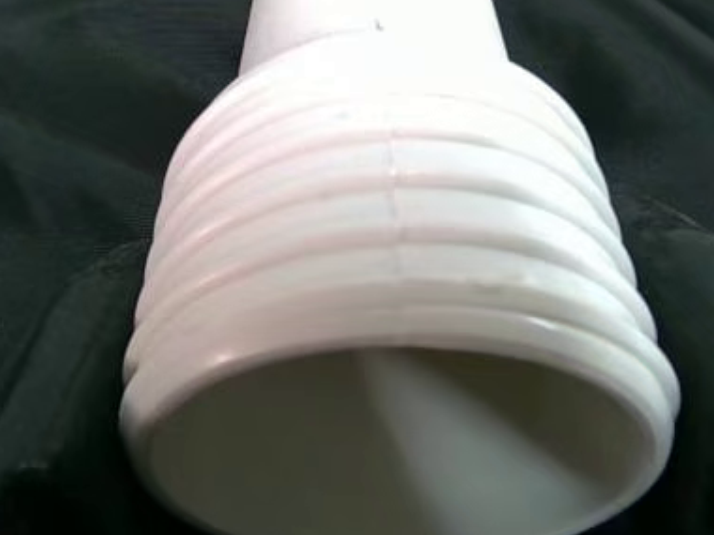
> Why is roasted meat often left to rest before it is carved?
Resting helps the meat keep more of its juices when it is cut.
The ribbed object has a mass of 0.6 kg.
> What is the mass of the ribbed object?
The ribbed object has a mass of 0.6 kg.
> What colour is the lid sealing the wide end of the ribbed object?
There is no lid, as the wide end is open and shows a hollow inside.
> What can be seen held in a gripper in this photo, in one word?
Nothing
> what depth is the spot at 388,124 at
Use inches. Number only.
2.4
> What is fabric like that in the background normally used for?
It is normally used for making things such as clothes, bags or covers.
